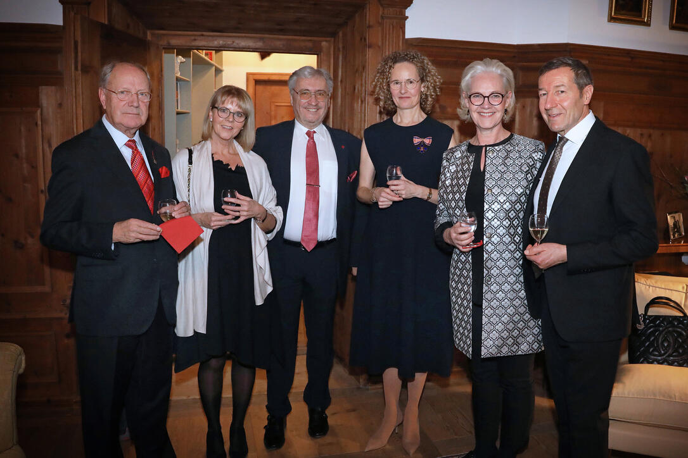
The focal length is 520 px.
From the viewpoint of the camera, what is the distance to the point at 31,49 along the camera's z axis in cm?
326

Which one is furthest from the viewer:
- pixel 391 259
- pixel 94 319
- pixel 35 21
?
pixel 35 21

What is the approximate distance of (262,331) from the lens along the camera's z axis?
2.66 m

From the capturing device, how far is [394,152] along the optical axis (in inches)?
109

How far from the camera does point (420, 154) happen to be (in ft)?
8.94

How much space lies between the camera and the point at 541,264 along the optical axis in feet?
6.46

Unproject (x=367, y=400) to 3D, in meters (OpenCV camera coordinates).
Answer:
(0.16, 1.19, 3.61)

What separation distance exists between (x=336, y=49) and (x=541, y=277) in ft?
8.76

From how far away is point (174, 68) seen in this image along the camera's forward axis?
5.36 metres

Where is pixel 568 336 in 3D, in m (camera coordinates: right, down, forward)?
(0.87, 0.41, 2.01)

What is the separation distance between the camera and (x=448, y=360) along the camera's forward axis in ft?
9.05

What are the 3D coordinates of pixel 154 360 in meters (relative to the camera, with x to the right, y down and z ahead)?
(-0.82, 0.57, 2.26)

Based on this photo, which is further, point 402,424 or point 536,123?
point 536,123

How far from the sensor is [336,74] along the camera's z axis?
414cm

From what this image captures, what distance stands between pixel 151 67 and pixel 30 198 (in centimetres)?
130

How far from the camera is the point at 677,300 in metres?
3.05

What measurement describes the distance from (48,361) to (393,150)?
2648 millimetres

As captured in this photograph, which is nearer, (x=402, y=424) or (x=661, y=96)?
(x=402, y=424)

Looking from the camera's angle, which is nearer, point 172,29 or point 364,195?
point 364,195

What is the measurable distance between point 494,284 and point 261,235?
1145 millimetres

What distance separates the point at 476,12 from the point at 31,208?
132 inches

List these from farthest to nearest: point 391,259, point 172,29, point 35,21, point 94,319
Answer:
point 172,29 → point 35,21 → point 391,259 → point 94,319

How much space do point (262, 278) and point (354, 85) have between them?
6.01 ft
